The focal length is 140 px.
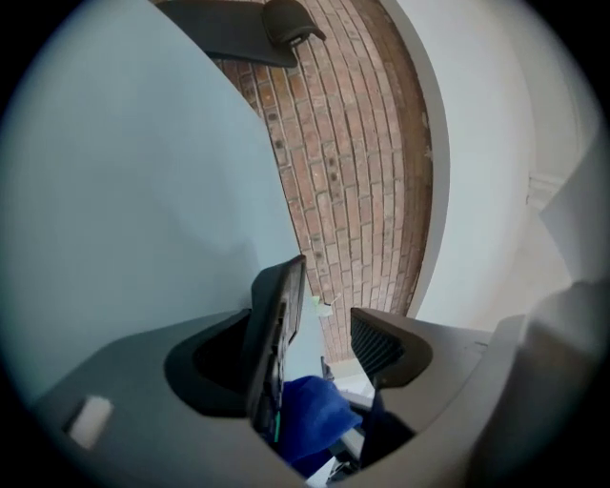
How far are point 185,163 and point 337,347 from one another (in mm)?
1554

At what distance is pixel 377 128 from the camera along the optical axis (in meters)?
0.44

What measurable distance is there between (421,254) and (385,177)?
0.53 m

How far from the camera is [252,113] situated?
278 millimetres

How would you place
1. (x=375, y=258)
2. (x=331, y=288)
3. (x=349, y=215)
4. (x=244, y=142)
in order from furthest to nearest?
(x=331, y=288) > (x=375, y=258) > (x=349, y=215) > (x=244, y=142)

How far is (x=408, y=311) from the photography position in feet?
2.88

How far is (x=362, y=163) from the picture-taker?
50.6cm

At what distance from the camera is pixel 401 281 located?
0.80m

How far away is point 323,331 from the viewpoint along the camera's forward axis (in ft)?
3.28

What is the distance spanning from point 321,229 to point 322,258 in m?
0.15

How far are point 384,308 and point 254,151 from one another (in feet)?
3.81

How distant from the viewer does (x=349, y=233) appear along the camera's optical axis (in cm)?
63.8

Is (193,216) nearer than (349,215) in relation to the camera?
Yes

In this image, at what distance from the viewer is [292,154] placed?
0.49 meters

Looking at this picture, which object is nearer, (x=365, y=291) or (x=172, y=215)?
(x=172, y=215)

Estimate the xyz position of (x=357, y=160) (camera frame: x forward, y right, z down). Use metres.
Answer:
(0.501, 0.209, -0.322)

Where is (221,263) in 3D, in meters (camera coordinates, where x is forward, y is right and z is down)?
(0.123, -0.078, 0.020)

